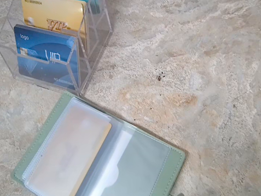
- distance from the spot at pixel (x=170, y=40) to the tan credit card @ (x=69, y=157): 170 mm
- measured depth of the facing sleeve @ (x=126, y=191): 240 mm
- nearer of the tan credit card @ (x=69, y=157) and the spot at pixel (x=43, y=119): The tan credit card @ (x=69, y=157)
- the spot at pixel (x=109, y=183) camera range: 247 mm
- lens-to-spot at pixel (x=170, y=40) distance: 302 mm
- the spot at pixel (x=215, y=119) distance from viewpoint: 248 mm
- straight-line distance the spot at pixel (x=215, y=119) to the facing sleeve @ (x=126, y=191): 111 mm
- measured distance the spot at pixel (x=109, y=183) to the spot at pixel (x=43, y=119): 116 mm
